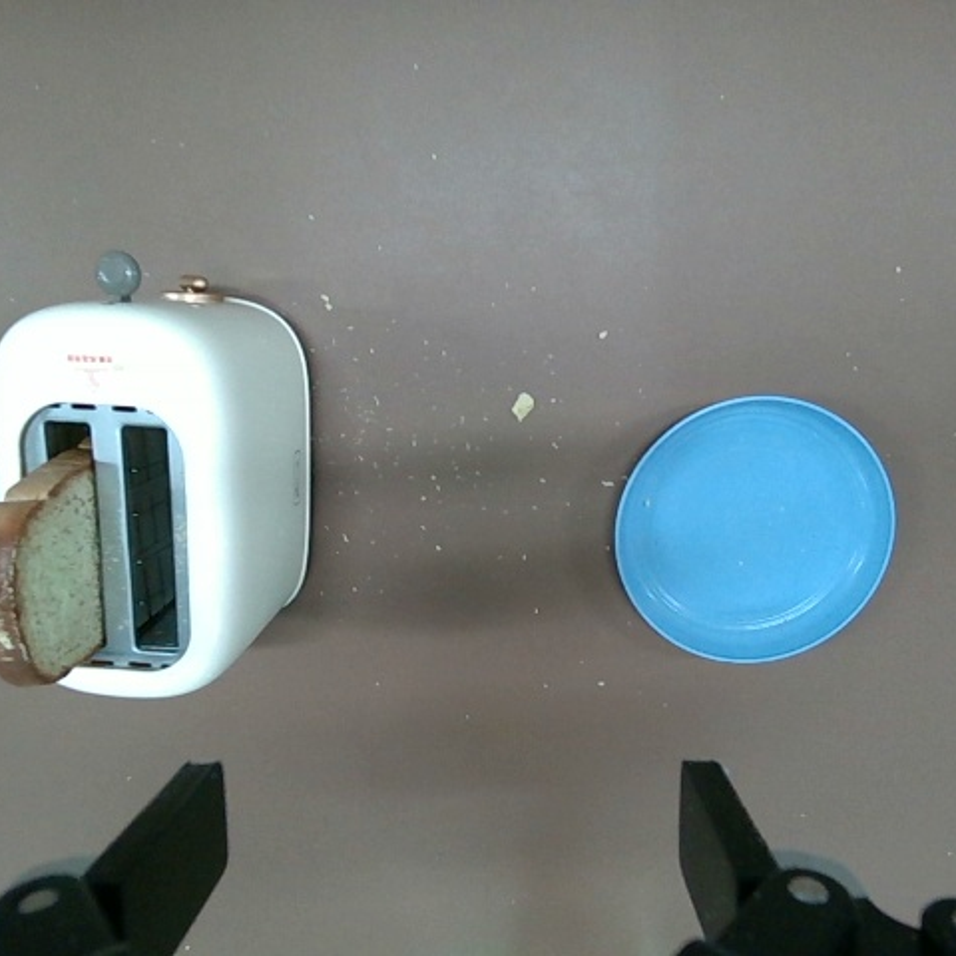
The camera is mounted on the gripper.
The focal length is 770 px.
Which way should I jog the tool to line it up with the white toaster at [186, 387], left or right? left
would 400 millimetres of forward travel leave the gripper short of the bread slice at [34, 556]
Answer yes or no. no
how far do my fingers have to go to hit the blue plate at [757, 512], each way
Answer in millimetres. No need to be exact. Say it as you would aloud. right by one hundred ninety-four millimetres, then up by eight millimetres, then forward by three hundred ninety-nine millimetres
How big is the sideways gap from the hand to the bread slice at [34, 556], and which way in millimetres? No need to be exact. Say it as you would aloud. left by two hundred fifteen millimetres
